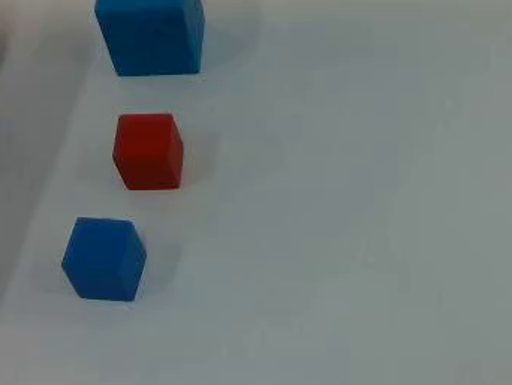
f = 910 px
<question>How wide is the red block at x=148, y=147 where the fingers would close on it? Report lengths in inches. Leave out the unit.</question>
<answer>1.5</answer>
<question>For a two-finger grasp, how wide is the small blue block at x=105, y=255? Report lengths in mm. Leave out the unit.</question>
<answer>41</answer>
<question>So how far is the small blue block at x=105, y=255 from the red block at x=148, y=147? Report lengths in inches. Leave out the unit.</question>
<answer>2.8</answer>
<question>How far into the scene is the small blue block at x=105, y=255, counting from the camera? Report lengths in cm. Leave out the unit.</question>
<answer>44.3</answer>
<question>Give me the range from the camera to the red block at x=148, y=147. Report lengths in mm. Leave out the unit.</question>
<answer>479</answer>
